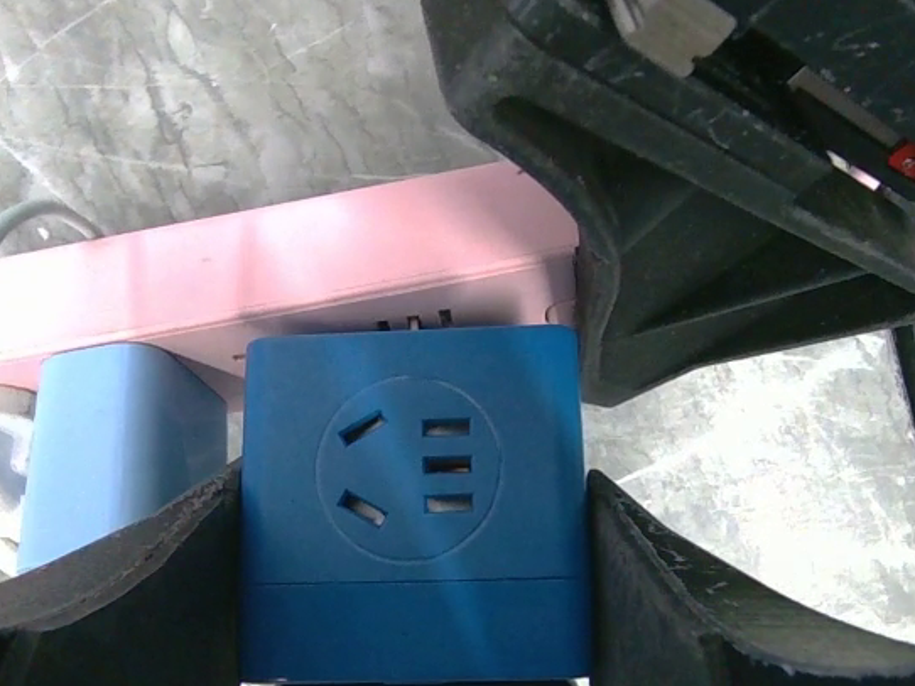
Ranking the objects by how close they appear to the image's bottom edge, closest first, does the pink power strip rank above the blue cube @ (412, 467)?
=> No
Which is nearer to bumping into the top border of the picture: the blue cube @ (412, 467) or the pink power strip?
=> The pink power strip
